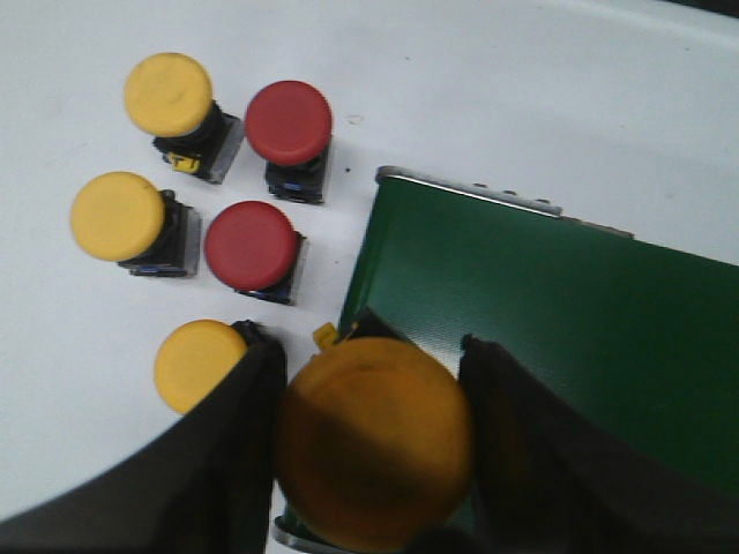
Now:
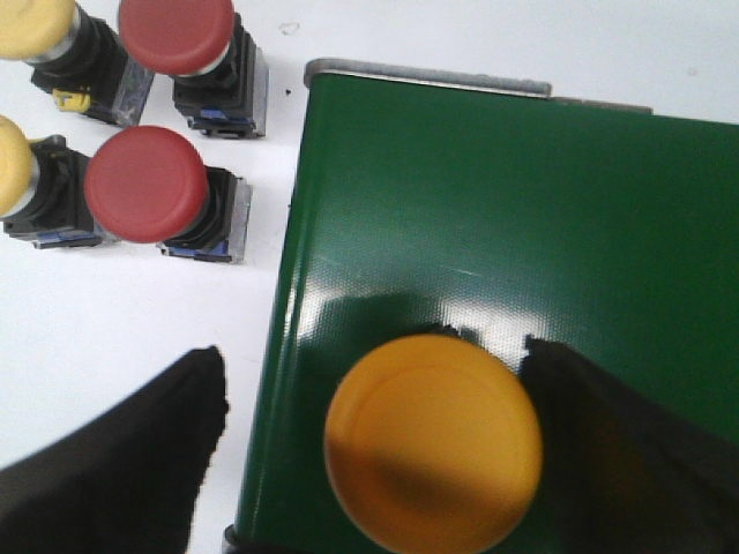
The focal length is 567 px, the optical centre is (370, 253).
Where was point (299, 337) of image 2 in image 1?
hidden
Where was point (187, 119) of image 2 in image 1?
[269, 186]
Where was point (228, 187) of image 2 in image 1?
[297, 245]
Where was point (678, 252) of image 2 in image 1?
[641, 344]
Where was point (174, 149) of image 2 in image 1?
[277, 221]
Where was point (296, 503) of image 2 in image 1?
hidden
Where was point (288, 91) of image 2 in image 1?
[347, 169]
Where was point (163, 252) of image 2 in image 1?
[236, 289]
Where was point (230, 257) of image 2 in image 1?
[288, 300]
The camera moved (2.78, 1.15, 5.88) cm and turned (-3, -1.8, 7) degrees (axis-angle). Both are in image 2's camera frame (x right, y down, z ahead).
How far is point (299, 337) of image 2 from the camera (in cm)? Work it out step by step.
In image 1: hidden, so can't triangulate
Depth ≈ 18.0 cm
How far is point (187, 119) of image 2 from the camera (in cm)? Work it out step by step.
In image 1: (269, 186)
Lens distortion: small
Without the rotation = (269, 186) rotated by (3, 1.8, -7) degrees = (277, 168)
Parallax in x = 277 - 187 = 90 px
Pixels from centre = 277 - 370 = -93 px
Depth = (focal length × move right - pixels from centre × move ahead) / parallax = (567 × 2.78 - (-93) × 5.88) / 90 = (1576.26 - (-546.84)) / 90 = 2123.1 / 90 = 23.6 cm
